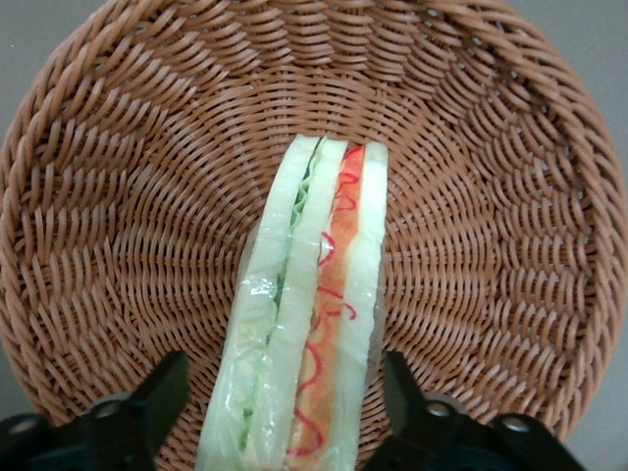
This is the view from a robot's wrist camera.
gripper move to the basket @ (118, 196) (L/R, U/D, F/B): 9.7 cm left, 6.8 cm up and 5.8 cm forward
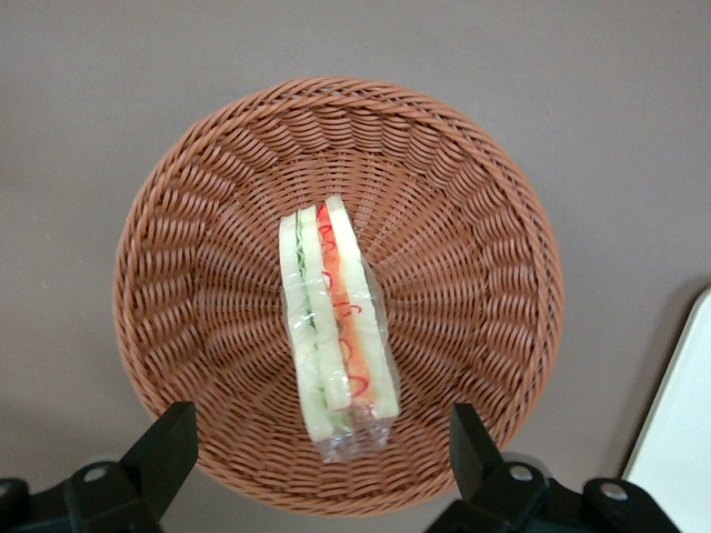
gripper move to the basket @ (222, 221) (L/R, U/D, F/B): 8.6 cm left, 6.3 cm up and 16.2 cm forward
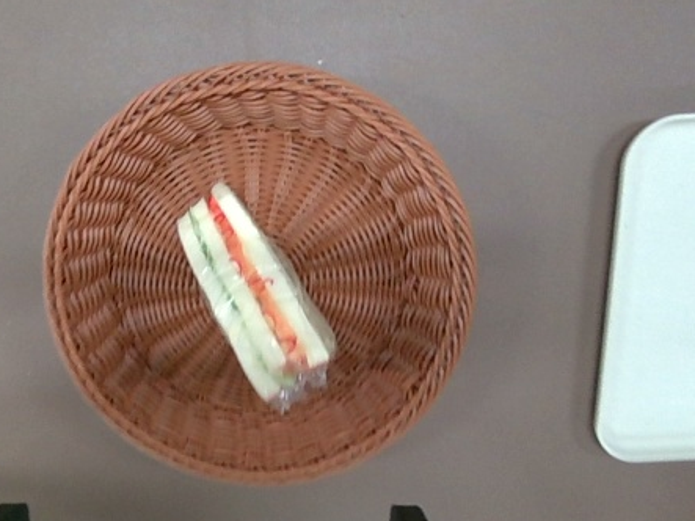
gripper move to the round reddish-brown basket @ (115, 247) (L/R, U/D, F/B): 9.3 cm left, 5.7 cm up and 30.0 cm forward
